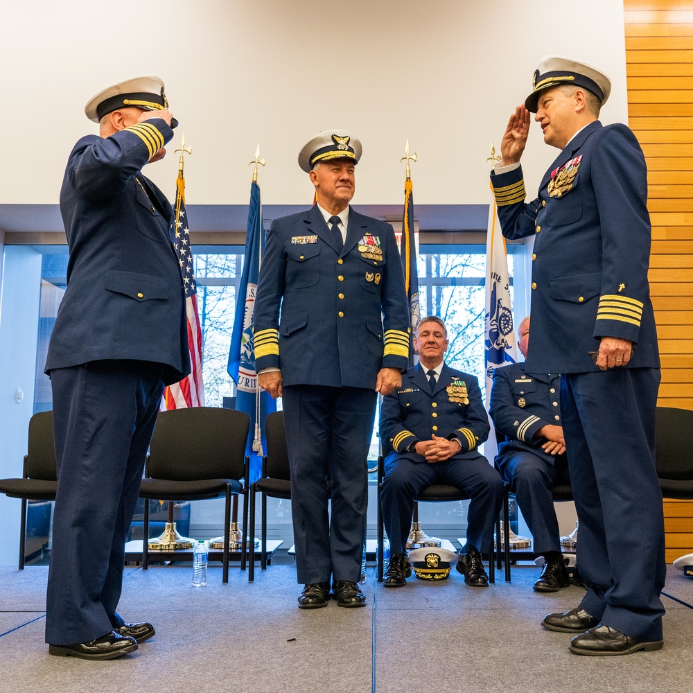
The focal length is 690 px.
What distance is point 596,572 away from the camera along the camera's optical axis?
6.64ft

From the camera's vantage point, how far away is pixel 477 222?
4910mm

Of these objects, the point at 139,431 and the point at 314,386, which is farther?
the point at 314,386

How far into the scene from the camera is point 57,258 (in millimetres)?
5191

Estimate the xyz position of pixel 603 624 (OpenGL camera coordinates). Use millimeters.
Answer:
(694, -750, -1855)

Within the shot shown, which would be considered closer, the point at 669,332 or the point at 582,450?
the point at 582,450

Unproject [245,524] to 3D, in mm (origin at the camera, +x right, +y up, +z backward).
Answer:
(-516, -913, -3514)

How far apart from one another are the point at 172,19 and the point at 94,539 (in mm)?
4014

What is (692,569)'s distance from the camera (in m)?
3.23

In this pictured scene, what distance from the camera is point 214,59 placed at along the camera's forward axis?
4.66 m

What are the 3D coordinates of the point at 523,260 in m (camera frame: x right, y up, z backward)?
(1.29, 0.63, -5.01)

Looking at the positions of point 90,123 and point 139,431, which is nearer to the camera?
point 139,431

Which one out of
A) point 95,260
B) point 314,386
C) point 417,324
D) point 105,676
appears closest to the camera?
point 105,676

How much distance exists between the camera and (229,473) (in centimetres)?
366

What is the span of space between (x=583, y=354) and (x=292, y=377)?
43.5 inches

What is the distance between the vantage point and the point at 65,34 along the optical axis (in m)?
4.67

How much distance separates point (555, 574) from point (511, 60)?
3.37 metres

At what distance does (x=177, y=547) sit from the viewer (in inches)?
157

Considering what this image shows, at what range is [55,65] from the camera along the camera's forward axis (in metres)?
4.64

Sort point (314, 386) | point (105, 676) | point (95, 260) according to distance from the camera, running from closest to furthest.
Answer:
1. point (105, 676)
2. point (95, 260)
3. point (314, 386)

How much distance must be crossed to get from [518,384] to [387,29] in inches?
104

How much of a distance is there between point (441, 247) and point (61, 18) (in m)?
3.08

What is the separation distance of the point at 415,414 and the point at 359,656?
1.95 m
